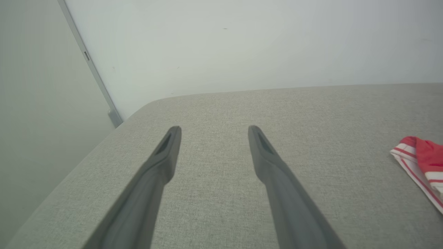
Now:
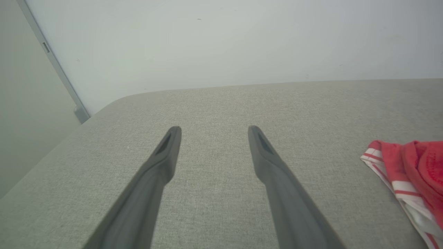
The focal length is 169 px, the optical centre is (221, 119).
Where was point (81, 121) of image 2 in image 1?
[113, 123]
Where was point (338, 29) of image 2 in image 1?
[362, 34]
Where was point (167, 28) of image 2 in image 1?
[195, 37]
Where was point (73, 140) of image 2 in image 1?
[117, 137]
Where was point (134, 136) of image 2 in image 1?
hidden
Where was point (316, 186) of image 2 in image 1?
[344, 179]
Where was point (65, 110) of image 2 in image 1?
[100, 112]
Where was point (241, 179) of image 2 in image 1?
hidden
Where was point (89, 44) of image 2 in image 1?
[125, 53]
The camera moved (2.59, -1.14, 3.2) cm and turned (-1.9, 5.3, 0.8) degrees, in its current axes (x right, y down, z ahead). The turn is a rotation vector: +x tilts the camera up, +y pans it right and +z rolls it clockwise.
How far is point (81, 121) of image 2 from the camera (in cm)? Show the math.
Same point in image 1: (113, 123)
Lens distortion: small
With the camera's turn undone = (113, 123) rotated by (1.9, -5.3, -0.8) degrees = (90, 119)
Disparity in x = 90 - 81 = 9 px, too small to triangulate
Depth ~ 78.3 cm
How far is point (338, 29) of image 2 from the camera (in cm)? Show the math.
Same point in image 1: (362, 34)
Lens distortion: too large to triangulate
Depth ~ 53.6 cm
